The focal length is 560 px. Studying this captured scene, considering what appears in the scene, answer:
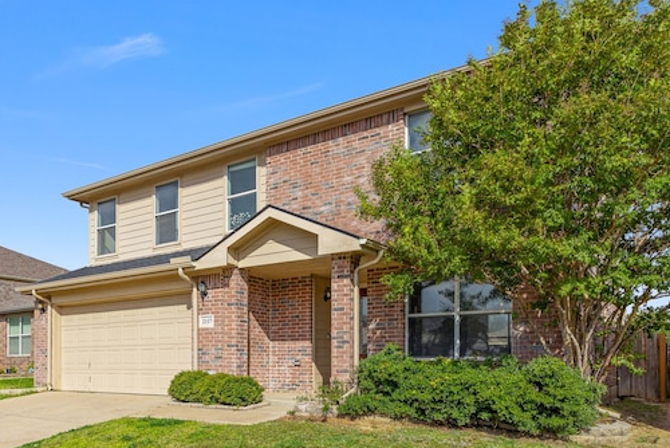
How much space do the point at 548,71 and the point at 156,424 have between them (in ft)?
25.6

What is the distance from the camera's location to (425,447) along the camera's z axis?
674 centimetres

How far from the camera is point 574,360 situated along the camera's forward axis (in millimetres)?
8341

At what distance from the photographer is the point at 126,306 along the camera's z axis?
1358cm

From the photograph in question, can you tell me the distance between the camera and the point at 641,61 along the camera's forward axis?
7640 millimetres

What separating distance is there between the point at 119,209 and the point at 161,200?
1629 millimetres

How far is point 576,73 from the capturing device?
7.83 m

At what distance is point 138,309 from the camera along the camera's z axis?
1338 cm

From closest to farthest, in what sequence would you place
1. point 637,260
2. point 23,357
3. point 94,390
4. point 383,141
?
point 637,260
point 383,141
point 94,390
point 23,357

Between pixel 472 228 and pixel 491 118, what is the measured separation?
68.2 inches

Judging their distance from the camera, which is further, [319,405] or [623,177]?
[319,405]

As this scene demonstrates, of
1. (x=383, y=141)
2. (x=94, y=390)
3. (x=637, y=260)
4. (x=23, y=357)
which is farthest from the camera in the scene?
(x=23, y=357)

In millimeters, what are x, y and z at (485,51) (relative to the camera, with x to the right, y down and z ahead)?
(2352, -2689, 8958)

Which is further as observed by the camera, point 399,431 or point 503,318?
point 503,318

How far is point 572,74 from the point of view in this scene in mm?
7807

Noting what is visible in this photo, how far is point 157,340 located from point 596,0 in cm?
1085

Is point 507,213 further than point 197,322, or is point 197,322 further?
point 197,322

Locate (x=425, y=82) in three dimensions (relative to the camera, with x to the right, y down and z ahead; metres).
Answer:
(1.64, -2.58, 10.40)

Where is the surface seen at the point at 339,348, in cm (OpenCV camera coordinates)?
(8, 212, 953)

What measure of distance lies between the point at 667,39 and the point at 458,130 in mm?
2852

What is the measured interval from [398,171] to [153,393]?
810cm

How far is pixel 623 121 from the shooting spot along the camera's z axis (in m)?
7.24

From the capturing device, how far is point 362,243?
9374mm
